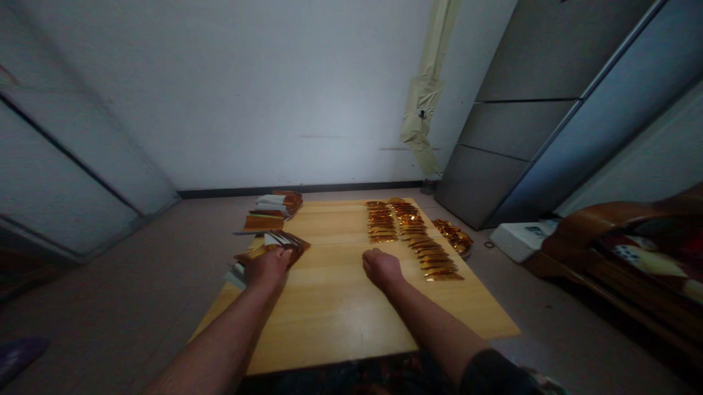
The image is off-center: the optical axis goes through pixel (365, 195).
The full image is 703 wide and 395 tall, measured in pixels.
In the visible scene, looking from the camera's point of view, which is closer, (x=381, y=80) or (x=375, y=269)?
(x=375, y=269)

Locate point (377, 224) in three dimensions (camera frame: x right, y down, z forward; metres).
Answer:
(0.044, 0.136, 0.610)

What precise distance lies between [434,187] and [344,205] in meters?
1.346

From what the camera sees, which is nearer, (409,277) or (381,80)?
(409,277)

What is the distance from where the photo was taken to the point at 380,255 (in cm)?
42.0

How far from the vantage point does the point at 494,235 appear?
1132mm

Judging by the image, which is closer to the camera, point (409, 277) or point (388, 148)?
point (409, 277)

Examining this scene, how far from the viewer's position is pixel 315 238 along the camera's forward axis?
0.545 meters

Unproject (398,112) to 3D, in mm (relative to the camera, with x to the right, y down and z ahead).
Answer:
(270, -899, 1414)

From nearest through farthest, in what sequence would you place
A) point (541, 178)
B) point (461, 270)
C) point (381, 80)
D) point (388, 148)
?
point (461, 270)
point (541, 178)
point (381, 80)
point (388, 148)

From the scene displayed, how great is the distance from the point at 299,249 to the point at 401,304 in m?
0.295

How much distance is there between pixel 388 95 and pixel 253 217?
1455 millimetres

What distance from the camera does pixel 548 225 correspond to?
118.6 cm

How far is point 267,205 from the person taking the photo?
59.5cm

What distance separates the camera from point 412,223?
2.018ft

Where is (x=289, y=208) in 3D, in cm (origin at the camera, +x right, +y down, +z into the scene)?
(-27.6, 6.4, 63.7)

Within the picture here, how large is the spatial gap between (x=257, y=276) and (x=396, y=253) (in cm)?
33.7

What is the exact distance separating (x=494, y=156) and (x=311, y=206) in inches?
46.26

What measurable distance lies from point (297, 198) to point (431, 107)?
150.0 cm

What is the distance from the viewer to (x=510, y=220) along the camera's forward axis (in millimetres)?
1344

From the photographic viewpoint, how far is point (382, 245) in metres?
0.521

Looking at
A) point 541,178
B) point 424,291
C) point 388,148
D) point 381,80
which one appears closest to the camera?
point 424,291

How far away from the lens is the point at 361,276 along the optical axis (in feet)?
1.392
